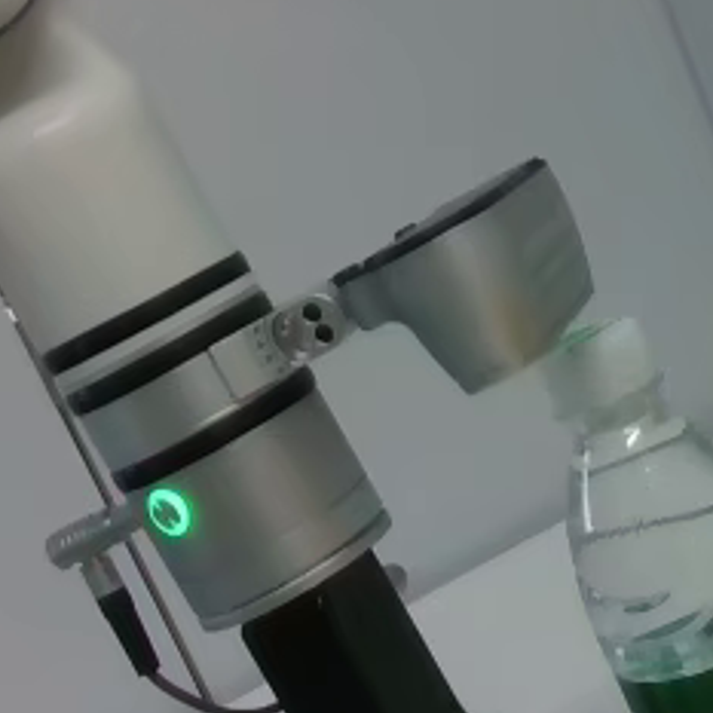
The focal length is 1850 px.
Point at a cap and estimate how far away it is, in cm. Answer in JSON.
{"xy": [604, 359], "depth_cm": 51.5}
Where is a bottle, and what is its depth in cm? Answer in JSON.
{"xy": [677, 558], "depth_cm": 52.1}
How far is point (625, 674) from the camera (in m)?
0.534
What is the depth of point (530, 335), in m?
0.459
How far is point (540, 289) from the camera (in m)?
0.459
